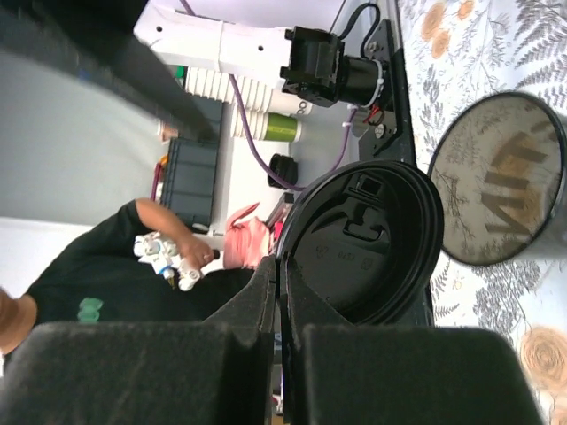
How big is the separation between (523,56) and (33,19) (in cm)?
31.8

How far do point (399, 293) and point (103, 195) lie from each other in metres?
2.785

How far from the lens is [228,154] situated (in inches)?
100.37

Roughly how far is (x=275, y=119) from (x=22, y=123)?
256.7 centimetres

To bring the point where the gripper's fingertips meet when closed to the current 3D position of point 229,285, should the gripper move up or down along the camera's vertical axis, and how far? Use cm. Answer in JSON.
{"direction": "down", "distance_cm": 18.7}

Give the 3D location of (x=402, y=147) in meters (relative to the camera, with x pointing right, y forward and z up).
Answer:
(0.148, 0.432, 0.086)

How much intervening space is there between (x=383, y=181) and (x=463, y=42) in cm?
27.6

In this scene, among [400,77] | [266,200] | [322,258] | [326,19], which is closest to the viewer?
[322,258]

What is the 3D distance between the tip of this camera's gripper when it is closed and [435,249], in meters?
0.076

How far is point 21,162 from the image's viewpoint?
2.477m

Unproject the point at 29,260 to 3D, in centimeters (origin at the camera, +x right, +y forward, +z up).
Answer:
(-159.7, 216.2, -27.9)

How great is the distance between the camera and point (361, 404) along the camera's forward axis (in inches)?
1.16

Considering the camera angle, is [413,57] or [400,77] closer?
[413,57]

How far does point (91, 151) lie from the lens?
2.650 metres

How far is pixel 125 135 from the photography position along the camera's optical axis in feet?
9.072

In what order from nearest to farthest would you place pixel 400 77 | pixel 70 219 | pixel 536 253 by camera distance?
pixel 536 253 → pixel 400 77 → pixel 70 219

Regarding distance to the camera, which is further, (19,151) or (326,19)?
(19,151)

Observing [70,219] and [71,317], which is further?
[70,219]

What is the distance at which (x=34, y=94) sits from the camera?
264.8cm

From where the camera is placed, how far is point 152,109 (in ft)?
0.433

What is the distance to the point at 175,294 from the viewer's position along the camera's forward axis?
1002mm

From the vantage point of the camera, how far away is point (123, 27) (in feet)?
0.543

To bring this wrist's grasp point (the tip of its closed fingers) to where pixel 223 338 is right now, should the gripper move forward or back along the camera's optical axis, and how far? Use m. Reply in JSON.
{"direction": "back", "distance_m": 0.113}

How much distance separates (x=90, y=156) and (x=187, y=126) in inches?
114.89

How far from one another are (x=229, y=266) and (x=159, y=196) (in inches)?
55.76

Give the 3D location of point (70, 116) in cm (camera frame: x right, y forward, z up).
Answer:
(-166.2, 268.3, 77.9)

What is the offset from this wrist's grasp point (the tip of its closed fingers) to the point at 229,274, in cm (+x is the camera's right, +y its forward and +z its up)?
(-16.9, 93.2, -16.3)
